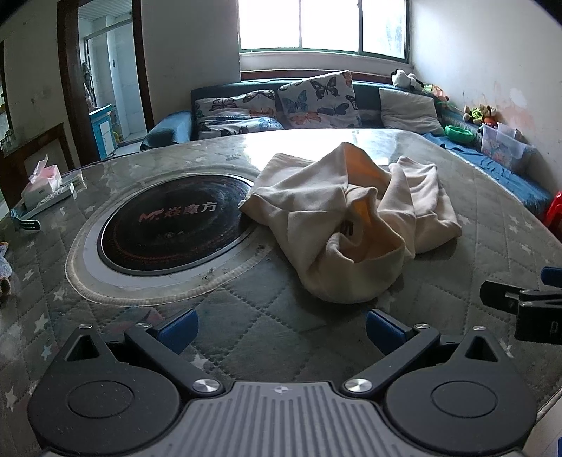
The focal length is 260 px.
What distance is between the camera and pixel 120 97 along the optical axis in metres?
3.208

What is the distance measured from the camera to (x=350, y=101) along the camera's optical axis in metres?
1.844

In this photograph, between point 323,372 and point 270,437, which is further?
point 323,372

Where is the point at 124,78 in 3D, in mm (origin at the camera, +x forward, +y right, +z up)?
(3040, -2603, 2782)

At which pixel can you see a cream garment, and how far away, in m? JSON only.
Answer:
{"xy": [355, 225], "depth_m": 0.228}

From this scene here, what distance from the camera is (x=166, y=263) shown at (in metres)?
0.262

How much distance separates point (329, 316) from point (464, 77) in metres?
2.885

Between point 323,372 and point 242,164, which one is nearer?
point 323,372

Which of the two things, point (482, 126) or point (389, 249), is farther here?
point (482, 126)

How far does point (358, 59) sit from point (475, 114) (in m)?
1.441

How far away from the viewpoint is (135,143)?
3.164 m

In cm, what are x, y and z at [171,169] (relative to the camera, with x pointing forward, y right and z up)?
(45.7, -21.5, 14.9)

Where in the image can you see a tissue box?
(40, 183)

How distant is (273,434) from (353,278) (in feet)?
0.539

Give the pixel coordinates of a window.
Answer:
(323,25)

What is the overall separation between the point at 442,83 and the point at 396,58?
0.736 meters

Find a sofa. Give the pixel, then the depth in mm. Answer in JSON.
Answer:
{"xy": [367, 104], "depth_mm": 1970}

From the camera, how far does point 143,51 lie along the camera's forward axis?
146.5cm

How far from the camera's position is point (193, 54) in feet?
5.254

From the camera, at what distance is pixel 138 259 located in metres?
0.267

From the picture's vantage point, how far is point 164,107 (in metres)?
1.815

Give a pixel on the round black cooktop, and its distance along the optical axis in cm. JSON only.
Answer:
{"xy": [172, 225], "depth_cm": 31.7}
